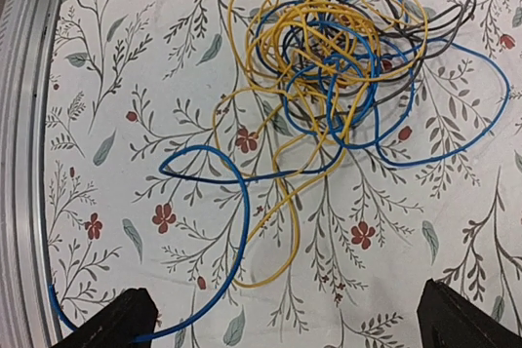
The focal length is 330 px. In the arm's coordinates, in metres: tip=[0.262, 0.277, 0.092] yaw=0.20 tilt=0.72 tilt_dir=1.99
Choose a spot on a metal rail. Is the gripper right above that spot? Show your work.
Metal rail: at (11, 150)
Spot straight below the gripper: (313, 271)
Offset right in the image ≈ -0.282 m
Offset up in the image ≈ 0.086 m
Image right, in the arm's axes = (cos(yaw), sin(yaw)) = (cos(0.20), sin(0.20)) = (0.980, 0.199)
Image up, in the arm's axes = (-sin(yaw), cos(yaw)) = (-0.199, 0.980)
Move = offset right · image right + offset up · image up = -0.282 · (0.980, 0.199) + 0.086 · (-0.199, 0.980) = (-0.293, 0.028) m
Target = tip + move = (0.262, 0.277) + (-0.293, 0.028) = (-0.031, 0.305) m
Distance to move = √((-0.293)² + 0.028²) = 0.294 m
Lined up (within 0.02 m)? 0.294 ≥ 0.02, so no
